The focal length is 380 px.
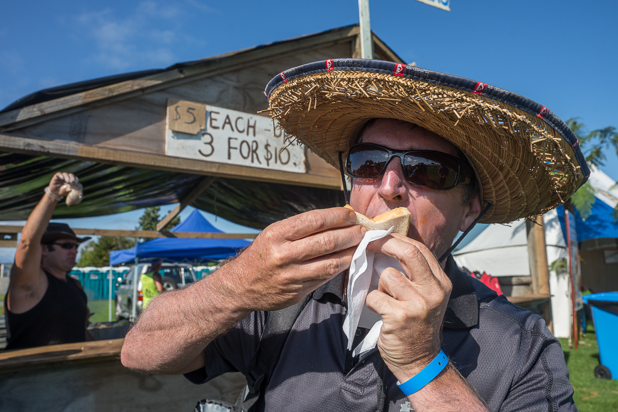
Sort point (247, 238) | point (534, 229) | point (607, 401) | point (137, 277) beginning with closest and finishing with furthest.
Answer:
point (607, 401) → point (534, 229) → point (247, 238) → point (137, 277)

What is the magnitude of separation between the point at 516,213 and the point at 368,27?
8.25 feet

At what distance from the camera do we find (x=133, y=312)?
12.0 metres

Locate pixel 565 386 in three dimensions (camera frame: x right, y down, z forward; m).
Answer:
(0.88, 0.62, 1.28)

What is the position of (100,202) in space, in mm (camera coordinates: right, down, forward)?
(-4135, -74, 7679)

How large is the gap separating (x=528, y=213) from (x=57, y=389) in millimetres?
3691

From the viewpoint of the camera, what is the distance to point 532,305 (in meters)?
6.69

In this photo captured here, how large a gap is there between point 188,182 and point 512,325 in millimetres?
6312

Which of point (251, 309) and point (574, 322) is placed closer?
point (251, 309)

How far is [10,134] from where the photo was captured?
318cm

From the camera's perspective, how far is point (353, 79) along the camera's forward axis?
1.46 m

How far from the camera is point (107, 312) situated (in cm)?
1986

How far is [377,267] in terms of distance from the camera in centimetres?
127

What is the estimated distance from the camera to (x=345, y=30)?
16.0ft

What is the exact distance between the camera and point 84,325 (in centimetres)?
446

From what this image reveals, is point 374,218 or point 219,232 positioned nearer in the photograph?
point 374,218

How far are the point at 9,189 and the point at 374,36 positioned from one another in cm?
589

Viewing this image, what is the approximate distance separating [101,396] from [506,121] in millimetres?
3667

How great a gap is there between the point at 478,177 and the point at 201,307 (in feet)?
4.56

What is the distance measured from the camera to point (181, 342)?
4.24 feet

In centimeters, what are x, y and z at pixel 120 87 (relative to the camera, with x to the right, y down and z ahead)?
(-175, -110, 358)

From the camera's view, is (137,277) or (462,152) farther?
(137,277)

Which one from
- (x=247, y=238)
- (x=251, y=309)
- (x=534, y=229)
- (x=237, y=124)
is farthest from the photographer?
(x=247, y=238)
